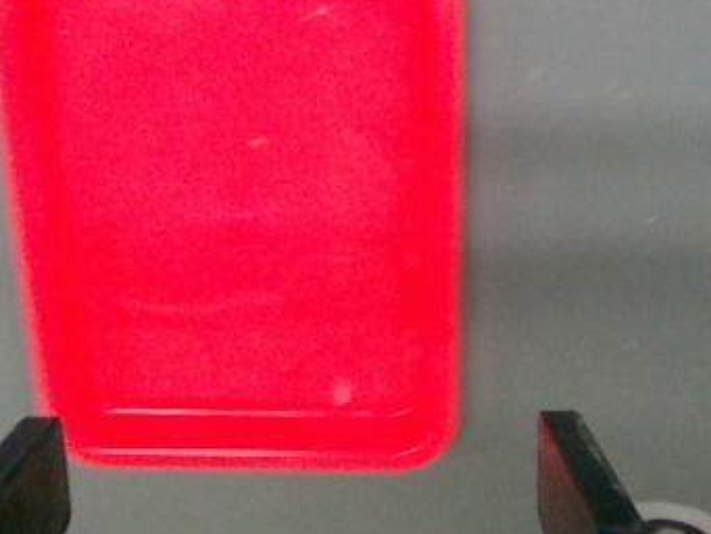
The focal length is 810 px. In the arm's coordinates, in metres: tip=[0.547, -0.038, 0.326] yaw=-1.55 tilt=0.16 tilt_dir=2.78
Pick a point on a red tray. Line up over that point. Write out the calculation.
Red tray: pixel (232, 111)
Where the gripper would land: (373, 133)
Gap right in the image ~ -0.086 m
Gap up in the image ~ 0.014 m
Image right, in the arm's axes = (cos(yaw), sin(yaw)) = (cos(-1.55), sin(-1.55)) = (0.021, -1.000)
Image up, in the arm's axes = (-sin(yaw), cos(yaw)) = (1.000, 0.021)
Move = gap right * image right + gap up * image up = -0.086 * (0.021, -1.000) + 0.014 * (1.000, 0.021) = (0.012, 0.086) m
Goal = tip + move = (0.547, -0.038) + (0.012, 0.086) = (0.559, 0.048) m
Distance to move = sqrt(0.012**2 + 0.086**2) = 0.087 m
Lined up to begin with (within 0.02 m)? 0.087 >= 0.02, so no
